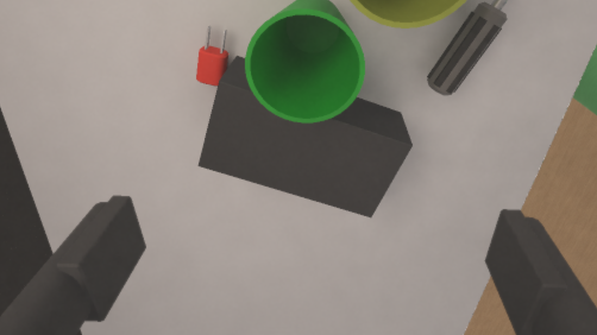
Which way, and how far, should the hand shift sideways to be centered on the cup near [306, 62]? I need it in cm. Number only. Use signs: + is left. +1.8
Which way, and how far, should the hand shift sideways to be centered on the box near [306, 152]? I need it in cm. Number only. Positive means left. +1.6
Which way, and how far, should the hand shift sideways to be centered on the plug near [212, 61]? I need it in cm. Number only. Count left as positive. +9.4
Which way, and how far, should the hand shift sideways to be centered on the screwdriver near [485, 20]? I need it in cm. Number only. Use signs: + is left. -11.5
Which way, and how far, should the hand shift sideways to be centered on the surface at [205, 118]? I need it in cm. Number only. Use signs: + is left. +11.5
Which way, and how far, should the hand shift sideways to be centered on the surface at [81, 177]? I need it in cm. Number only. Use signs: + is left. +25.3
